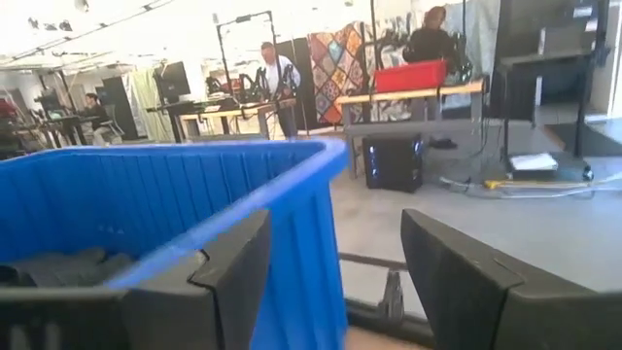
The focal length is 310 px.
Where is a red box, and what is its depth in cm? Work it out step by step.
Position in the image: (420, 76)
Edges: (375, 80), (446, 73)
Apparent size = √((446 - 375)² + (80 - 73)²) = 71 px
True size ≈ 60.3 cm
Depth = focal length × true size / apparent size = 310 × 60.3 / 71 = 263.3 cm
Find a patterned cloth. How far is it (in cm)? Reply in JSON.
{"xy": [333, 47], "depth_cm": 382.6}
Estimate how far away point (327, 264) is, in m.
0.235
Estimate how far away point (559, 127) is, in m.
3.672
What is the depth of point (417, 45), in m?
2.879
